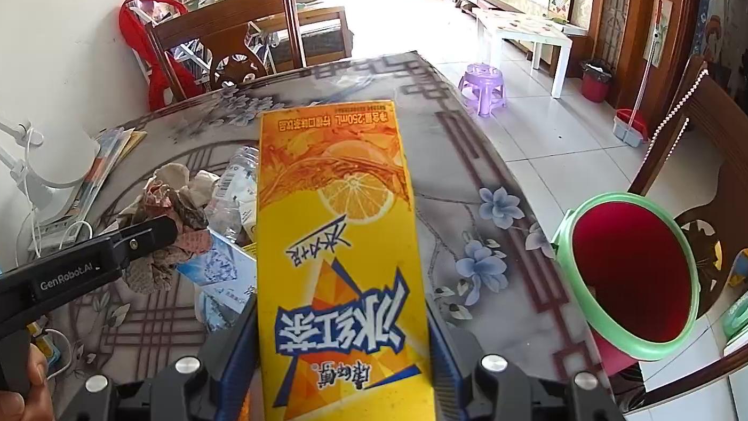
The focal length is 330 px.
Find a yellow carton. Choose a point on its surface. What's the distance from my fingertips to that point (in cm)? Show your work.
Where the fingertips would meet: pixel (343, 308), depth ≈ 12.9 cm
Yellow carton: pixel (342, 317), depth ≈ 9.9 cm
Forward = object depth - fingertip depth = 9.9 - 12.9 = -3.0 cm
Right of the fingertips ≈ -0.1 cm
Down from the fingertips ≈ -0.5 cm
Total distance = sqrt(forward^2 + right^2 + down^2) = sqrt((-3.0)^2 + (-0.1)^2 + (-0.5)^2) = 3.0 cm
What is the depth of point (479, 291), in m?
0.296
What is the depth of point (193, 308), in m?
0.332
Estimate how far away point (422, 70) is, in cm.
60.0
